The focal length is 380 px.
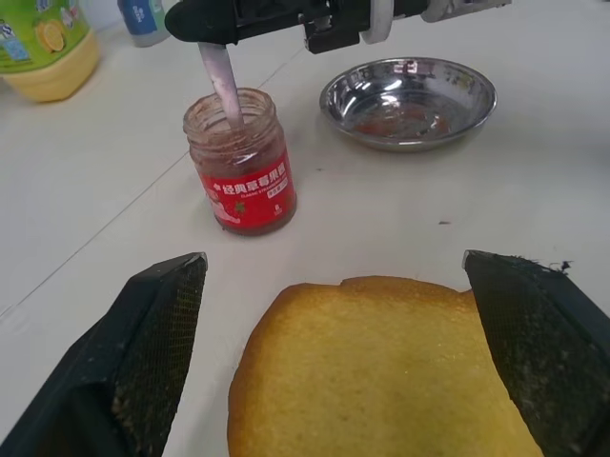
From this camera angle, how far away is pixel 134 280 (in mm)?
77

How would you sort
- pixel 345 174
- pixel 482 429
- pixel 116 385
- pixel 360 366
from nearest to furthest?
1. pixel 116 385
2. pixel 482 429
3. pixel 360 366
4. pixel 345 174

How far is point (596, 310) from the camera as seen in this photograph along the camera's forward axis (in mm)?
64

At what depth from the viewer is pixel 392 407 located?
0.489ft

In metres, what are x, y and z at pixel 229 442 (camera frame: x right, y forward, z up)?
(-0.030, 0.153, -0.086)

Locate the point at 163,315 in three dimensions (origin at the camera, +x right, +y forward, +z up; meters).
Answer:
(-0.027, 0.073, -0.016)

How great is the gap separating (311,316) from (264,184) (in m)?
0.088

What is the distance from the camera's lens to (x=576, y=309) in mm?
64

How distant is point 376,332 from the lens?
17.3 cm

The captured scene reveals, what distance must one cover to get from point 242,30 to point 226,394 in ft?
0.615

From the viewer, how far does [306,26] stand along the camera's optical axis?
0.661 ft

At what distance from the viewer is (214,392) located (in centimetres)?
19.0

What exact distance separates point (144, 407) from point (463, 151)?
11.44 inches

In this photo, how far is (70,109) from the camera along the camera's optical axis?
0.444m

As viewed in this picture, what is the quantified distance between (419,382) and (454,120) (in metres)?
0.231

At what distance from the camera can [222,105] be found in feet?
0.718

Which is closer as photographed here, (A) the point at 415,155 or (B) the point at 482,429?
(B) the point at 482,429

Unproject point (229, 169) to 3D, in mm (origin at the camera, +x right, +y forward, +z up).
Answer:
(-42, 215, 36)

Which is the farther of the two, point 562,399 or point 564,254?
point 564,254

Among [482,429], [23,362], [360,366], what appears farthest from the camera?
[23,362]

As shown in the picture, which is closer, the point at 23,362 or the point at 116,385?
the point at 116,385

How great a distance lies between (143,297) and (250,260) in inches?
6.99

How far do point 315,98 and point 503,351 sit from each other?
0.345m
